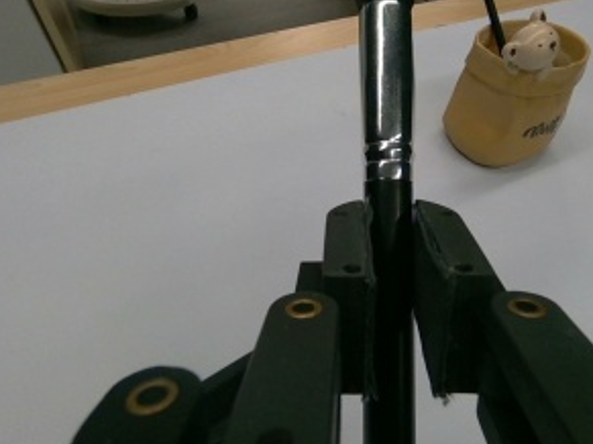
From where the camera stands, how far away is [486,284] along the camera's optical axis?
71 millimetres

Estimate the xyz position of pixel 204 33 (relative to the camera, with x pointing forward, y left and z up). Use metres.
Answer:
(1.722, 0.346, 0.722)

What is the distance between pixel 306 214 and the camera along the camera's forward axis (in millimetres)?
285

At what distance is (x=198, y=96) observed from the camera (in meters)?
0.378

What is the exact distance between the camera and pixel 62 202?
0.995ft

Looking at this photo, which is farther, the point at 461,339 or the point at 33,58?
the point at 33,58

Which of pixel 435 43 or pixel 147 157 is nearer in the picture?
pixel 147 157

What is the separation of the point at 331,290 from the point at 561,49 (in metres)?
0.305

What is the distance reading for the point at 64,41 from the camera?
131.9 cm

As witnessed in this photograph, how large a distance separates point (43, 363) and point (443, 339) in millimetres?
221

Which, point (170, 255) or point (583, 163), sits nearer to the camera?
point (170, 255)

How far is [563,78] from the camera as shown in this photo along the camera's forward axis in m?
0.254

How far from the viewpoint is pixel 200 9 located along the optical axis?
1.860 meters

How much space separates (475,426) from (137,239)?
8.40 inches

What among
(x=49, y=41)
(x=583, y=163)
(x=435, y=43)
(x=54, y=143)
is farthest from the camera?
(x=49, y=41)

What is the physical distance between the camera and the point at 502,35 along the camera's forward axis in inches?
11.21

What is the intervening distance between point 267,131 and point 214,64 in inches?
5.75

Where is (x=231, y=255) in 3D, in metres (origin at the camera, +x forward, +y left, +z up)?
(0.267, 0.037, -0.020)

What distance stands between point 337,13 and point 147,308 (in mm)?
1833

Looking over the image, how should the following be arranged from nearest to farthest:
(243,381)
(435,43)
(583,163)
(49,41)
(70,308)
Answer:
(243,381)
(70,308)
(583,163)
(435,43)
(49,41)

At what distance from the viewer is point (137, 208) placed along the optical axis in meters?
0.296

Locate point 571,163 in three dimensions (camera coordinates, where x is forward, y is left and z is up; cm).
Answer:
(30.4, -20.3, 4.3)

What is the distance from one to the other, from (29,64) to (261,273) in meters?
1.330
